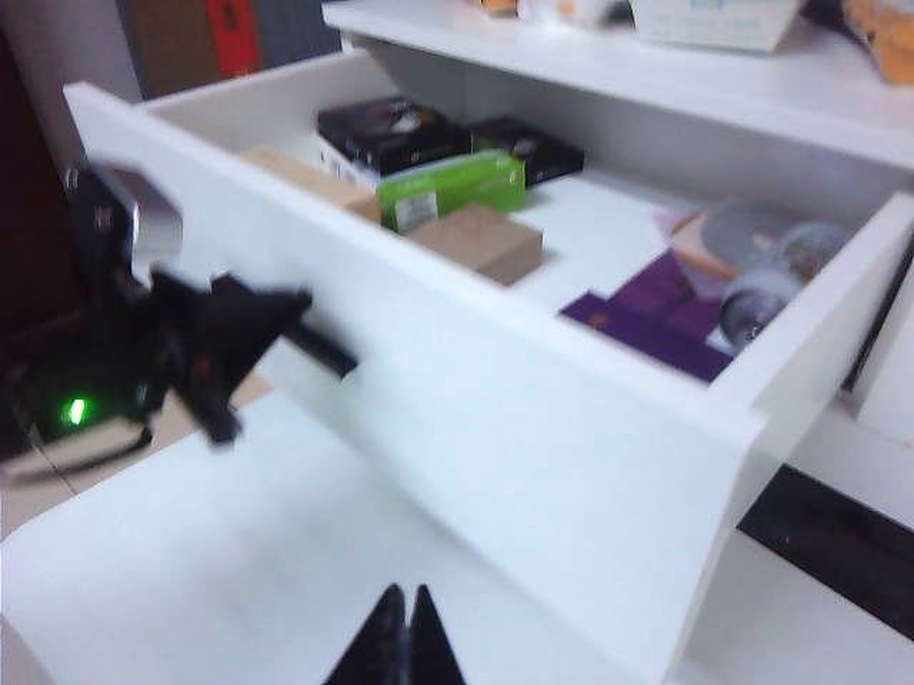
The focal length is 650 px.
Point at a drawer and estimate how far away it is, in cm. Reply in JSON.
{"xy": [597, 471], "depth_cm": 27.9}
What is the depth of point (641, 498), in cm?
26.7
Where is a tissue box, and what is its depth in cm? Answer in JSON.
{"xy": [747, 24], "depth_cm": 49.7}
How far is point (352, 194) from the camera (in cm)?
53.2
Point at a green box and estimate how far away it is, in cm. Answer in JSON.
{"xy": [420, 196], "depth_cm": 56.2}
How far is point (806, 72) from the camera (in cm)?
47.5
